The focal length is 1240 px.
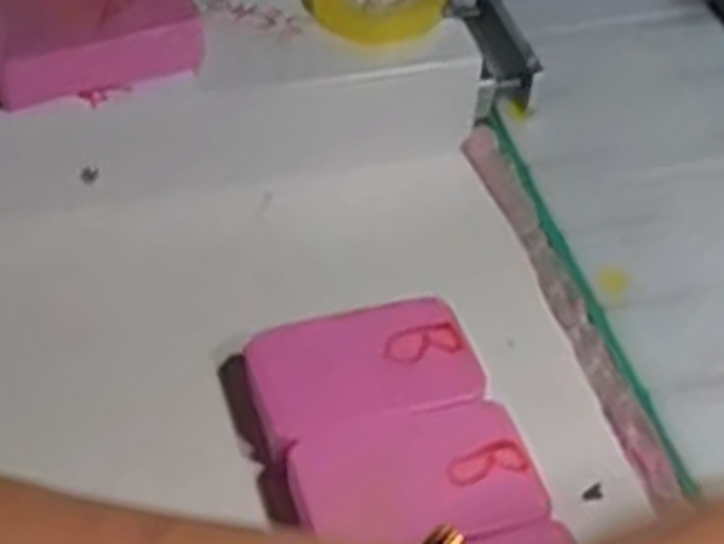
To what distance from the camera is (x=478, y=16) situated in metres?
0.543

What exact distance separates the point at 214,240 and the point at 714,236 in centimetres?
18.7

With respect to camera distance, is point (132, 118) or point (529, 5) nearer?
point (132, 118)

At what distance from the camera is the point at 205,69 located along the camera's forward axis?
1.509 ft

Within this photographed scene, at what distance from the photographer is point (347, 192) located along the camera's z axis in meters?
0.487

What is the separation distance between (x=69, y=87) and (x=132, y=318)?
0.317 ft

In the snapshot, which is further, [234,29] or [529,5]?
[529,5]

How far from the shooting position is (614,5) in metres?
0.568

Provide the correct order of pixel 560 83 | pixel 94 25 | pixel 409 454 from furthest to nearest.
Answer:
pixel 560 83 → pixel 94 25 → pixel 409 454

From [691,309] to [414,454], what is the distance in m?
0.123

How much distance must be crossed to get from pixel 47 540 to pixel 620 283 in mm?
245

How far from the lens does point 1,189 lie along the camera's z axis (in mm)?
462

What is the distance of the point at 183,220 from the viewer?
0.481 m

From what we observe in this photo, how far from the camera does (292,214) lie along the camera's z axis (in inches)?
19.20

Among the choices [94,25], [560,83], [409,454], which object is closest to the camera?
[409,454]

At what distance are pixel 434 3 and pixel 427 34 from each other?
0.013 meters

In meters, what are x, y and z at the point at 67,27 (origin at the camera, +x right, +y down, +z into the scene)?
(-0.106, -0.087, 0.444)

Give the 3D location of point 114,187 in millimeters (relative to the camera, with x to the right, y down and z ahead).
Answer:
(-95, -32, 471)

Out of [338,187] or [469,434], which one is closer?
[469,434]

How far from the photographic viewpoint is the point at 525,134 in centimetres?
50.0

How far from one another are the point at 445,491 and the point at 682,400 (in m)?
0.096

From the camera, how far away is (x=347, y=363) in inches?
15.67

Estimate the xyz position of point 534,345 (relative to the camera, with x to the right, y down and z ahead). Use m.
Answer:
(0.060, 0.026, 0.438)
